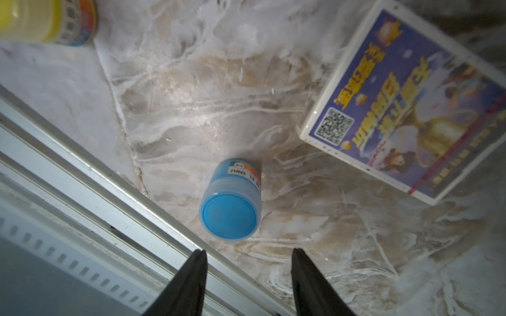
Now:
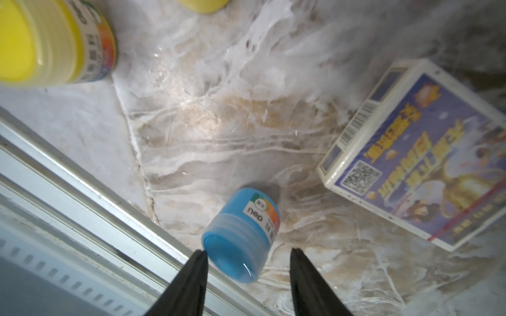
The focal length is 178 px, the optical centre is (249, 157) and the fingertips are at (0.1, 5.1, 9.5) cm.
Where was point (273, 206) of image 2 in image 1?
[257, 172]
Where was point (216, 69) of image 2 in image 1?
[190, 29]
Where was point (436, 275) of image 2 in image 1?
[426, 241]
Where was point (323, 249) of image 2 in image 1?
[310, 216]
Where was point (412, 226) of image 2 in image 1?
[390, 177]
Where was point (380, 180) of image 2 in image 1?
[353, 128]
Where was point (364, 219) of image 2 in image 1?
[347, 181]
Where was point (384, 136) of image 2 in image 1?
[352, 80]
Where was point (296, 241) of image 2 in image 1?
[282, 209]
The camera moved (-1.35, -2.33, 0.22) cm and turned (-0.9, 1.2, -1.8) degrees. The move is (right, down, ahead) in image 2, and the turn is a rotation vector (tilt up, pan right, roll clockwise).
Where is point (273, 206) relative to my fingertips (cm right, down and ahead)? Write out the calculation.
Same point in image 1: (257, 172)
Lens distortion: small
Without the rotation = (257, 172) rotated by (0.9, -1.2, 1.8) degrees = (253, 169)
Parallax in y = 169 - 206 = -37 px
Pixels from centre = 169 - 157 = 12 px
Depth = (focal length * move down - pixels from centre * move ahead) / parallax = (178 * (-2.33) - 12 * 0.22) / (-37) = (-414.74 - 2.64) / (-37) = -417.38 / (-37) = 11.3 cm
Right of the camera: about 1.6 cm
Down from the camera: about 2.9 cm
From the fingertips = (right, down, depth) - fingertips = (1.6, 2.9, 11.3) - (0.1, 5.1, 9.5) = (1.5, -2.2, 1.8) cm
Would closing now pinch that exact spot? no
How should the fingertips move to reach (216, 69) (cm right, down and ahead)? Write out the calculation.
Same point in image 1: (190, 29)
Lens distortion: small
Without the rotation = (190, 29) rotated by (0.9, -1.2, 1.8) degrees = (189, 22)
Parallax in y = 22 - 69 = -47 px
Pixels from centre = 22 - 157 = -135 px
Depth = (focal length * move down - pixels from centre * move ahead) / parallax = (178 * (-2.33) - (-135) * 0.22) / (-47) = (-414.74 - (-29.7)) / (-47) = -385.04 / (-47) = 8.2 cm
Right of the camera: about -1.5 cm
Down from the camera: about -3.8 cm
From the fingertips = (right, down, depth) - fingertips = (-1.5, -3.8, 8.2) - (0.1, 5.1, 9.5) = (-1.6, -8.9, -1.3) cm
Would closing now pinch that exact spot? no
